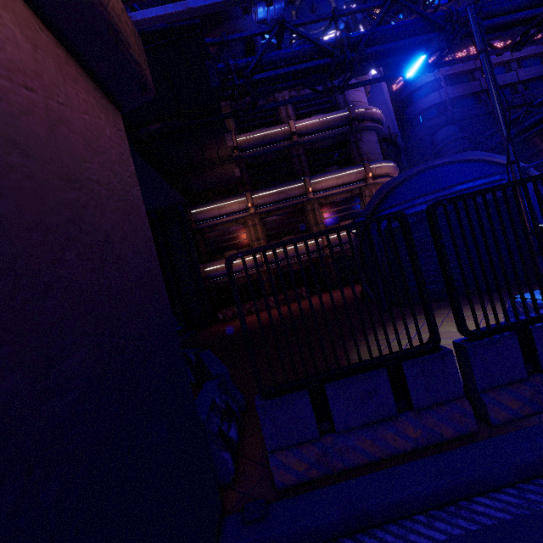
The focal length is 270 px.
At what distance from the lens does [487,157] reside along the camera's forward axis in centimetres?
954

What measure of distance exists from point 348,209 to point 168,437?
75.8ft

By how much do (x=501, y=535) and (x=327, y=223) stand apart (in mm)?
21893

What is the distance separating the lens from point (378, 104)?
31.4 m

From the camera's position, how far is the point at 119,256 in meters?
2.23

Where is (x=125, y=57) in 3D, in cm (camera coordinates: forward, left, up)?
(274, 147, 216)

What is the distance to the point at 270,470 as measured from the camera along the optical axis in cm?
353

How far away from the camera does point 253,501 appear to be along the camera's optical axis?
9.91 feet

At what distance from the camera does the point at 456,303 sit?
11.2 feet

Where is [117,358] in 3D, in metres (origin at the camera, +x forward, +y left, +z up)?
(1.85, 1.05, -0.59)

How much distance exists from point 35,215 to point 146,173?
15023mm

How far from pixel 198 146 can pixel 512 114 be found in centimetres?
3373

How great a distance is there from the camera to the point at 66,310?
150 cm

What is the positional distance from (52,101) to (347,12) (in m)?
15.0

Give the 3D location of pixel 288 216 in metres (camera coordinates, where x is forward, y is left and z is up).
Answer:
(22.94, -1.47, 4.62)

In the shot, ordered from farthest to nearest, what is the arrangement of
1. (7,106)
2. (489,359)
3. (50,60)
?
(489,359), (50,60), (7,106)

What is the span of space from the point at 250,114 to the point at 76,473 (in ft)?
51.6

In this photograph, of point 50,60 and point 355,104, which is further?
point 355,104

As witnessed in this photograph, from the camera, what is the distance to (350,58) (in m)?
11.9

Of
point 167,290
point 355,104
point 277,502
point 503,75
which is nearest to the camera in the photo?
point 277,502

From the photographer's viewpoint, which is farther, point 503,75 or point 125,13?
point 503,75

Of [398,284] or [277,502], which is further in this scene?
[398,284]

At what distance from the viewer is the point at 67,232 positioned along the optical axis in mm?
1679
